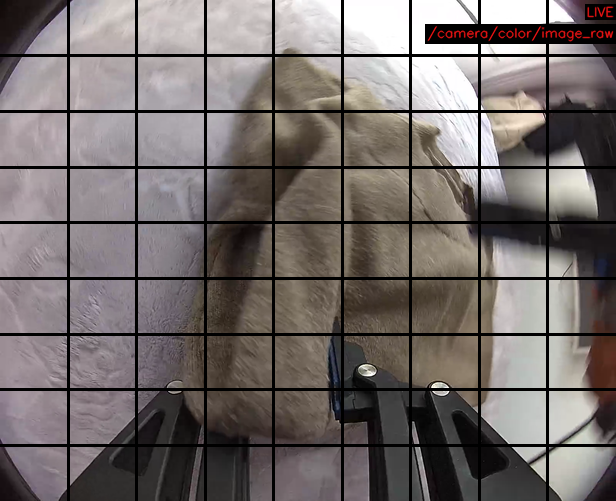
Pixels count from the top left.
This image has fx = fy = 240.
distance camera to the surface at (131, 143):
85 mm
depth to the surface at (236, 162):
130 mm
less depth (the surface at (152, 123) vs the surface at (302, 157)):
The surface at (152, 123)
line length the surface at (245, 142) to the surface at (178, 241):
73 mm
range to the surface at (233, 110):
120 mm
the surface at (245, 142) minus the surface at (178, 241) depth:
29 mm
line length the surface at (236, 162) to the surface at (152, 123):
58 mm
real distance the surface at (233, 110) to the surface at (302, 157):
55 mm
